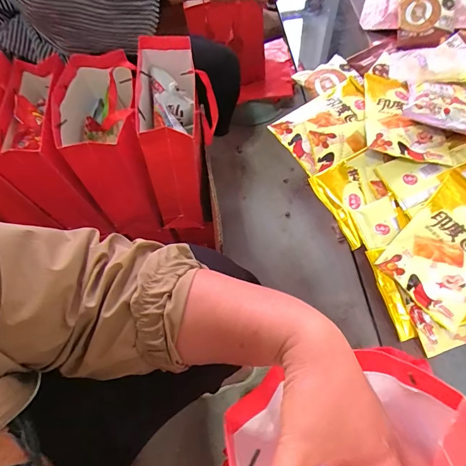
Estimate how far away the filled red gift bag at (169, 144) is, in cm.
61.6
